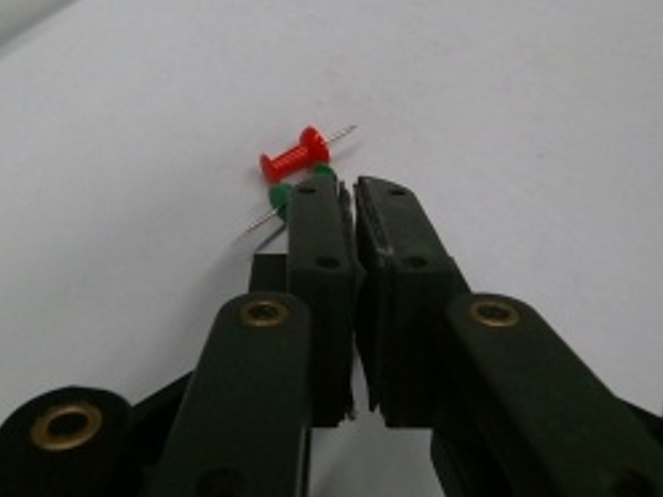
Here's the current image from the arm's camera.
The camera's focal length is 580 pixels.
At which pixel can you see a red pushpin, and how far away, in centimeters?

(298, 156), 12.0 centimetres

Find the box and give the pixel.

No box visible.

Compute the norm of the vector from the point at (169, 153) to the point at (129, 348).

4.3 centimetres.

